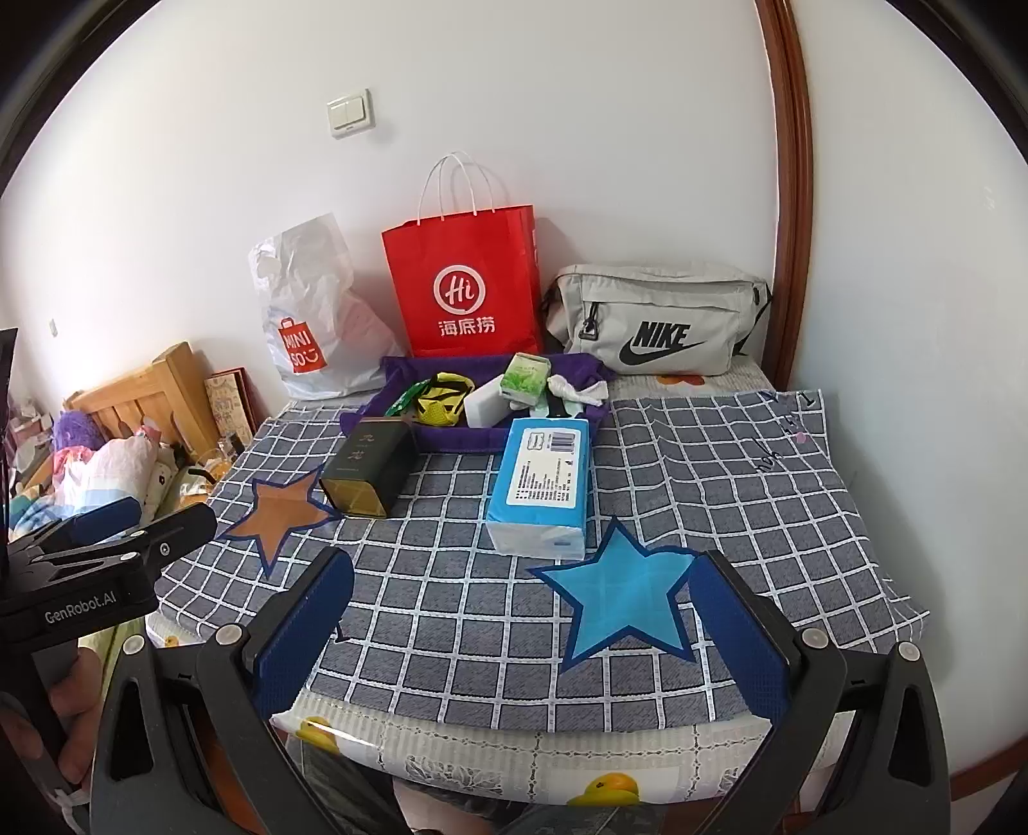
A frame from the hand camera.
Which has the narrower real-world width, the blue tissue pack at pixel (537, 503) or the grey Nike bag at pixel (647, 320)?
The blue tissue pack.
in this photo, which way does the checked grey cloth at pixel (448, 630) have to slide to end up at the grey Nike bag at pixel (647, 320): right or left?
Right.
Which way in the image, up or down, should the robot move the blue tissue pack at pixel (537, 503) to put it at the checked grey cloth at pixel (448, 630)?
Down.
